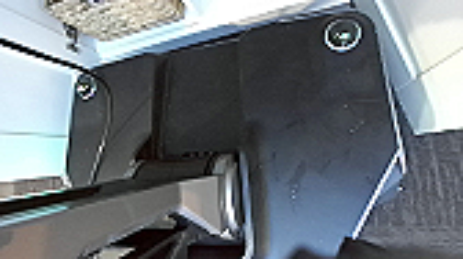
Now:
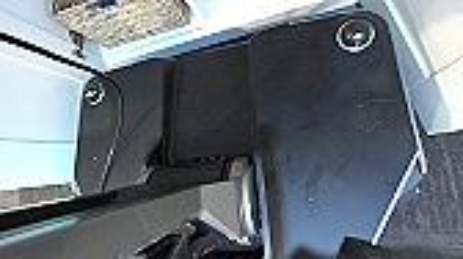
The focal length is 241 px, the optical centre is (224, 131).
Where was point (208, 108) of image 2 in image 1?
[197, 105]
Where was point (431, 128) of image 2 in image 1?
[417, 128]
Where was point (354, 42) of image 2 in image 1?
[340, 42]
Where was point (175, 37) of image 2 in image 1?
[170, 31]
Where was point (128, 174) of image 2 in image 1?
[117, 169]
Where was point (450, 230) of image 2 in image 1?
[435, 227]
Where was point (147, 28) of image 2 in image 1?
[141, 23]
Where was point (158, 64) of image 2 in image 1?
[150, 59]
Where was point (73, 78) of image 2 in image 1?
[66, 72]
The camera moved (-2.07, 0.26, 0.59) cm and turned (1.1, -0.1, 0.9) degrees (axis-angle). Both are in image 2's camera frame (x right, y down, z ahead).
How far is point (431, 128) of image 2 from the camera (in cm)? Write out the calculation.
Match in image 1: (417, 128)
Lens distortion: small
Without the rotation = (417, 128) rotated by (-1.1, 0.1, -0.9) degrees = (418, 130)
Shift in x = 418 − 431 = -13 px
Pixels from centre = 418 − 224 = 194 px
Depth = (focal length × move right − pixels from centre × move ahead) ÷ shift = (241 × (-2.07) − 194 × 0.59) ÷ (-13) = (-498.87 − 114.46) ÷ (-13) = -613.33 ÷ (-13) = 47.2 cm
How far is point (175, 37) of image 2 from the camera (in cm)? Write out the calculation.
Match in image 1: (170, 31)
Lens distortion: small
Without the rotation = (170, 31) rotated by (-1.1, 0.1, -0.9) degrees = (169, 37)
Shift in x = 169 − 175 = -6 px, too small to triangulate
Depth by eye ≈ 72.0 cm
